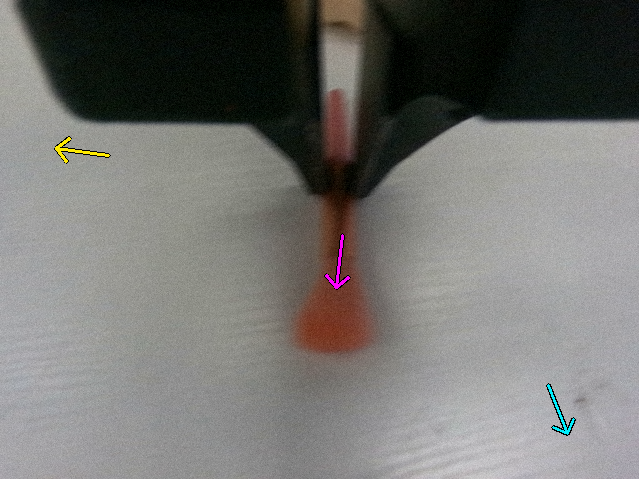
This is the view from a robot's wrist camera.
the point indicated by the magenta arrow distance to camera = 119 mm
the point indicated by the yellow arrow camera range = 166 mm
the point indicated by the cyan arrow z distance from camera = 99 mm
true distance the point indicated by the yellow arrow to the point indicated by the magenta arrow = 138 mm
